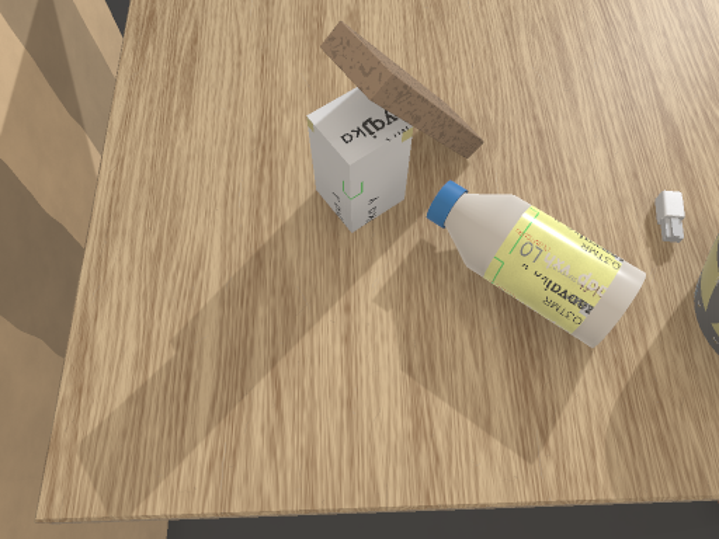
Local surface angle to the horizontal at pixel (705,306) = 73°
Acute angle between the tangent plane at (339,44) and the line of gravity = 54°
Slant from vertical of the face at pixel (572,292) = 49°
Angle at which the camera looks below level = 65°
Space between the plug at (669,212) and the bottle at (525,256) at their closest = 5 cm
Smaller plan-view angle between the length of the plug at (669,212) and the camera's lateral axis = 83°
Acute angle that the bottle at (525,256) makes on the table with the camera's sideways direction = 37°
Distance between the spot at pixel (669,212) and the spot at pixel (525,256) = 13 cm
